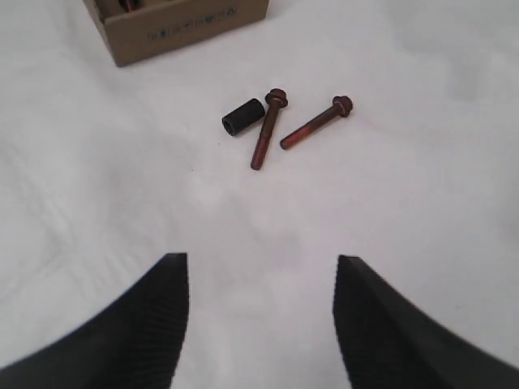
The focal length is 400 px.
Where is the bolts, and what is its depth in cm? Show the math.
Location: (265, 129)
Edge pixels: (261, 166), (278, 89)
Size in pixels = sqrt((278 - 261)^2 + (166 - 89)^2) = 79 px
Physical size: about 6.4 cm
Depth = focal length * physical size / size in pixels = 400 * 6.4 / 79 = 32.4 cm
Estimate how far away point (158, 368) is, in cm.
9.0
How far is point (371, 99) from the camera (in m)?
0.35
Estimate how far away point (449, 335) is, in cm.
7.7
